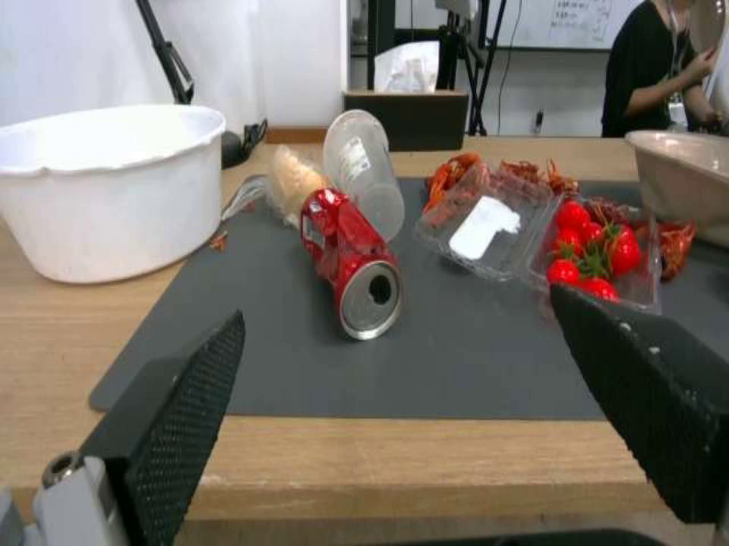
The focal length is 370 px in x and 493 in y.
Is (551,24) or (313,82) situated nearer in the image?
(313,82)

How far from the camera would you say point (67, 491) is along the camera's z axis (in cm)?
6.0

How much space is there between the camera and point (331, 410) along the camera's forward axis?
0.24 m

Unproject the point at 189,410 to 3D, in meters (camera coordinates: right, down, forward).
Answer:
(-0.041, 0.024, 0.086)

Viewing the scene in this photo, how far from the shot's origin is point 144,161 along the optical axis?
31.5 centimetres

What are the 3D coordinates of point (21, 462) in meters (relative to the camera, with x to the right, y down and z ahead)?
(-0.202, 0.083, 0.218)

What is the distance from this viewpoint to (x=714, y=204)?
0.39m

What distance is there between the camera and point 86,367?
0.903ft

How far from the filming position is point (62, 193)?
0.30 metres

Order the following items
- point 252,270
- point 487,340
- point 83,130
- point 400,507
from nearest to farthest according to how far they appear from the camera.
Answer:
point 400,507 → point 487,340 → point 252,270 → point 83,130

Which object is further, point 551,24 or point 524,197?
point 551,24

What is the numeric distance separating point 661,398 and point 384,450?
16.3 cm

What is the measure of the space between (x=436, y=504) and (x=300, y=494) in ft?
0.25

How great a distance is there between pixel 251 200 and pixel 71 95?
54.9 centimetres

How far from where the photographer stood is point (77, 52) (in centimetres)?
71.6

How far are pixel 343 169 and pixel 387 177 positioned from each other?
0.06 meters

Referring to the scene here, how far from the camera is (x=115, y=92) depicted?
2.435 ft
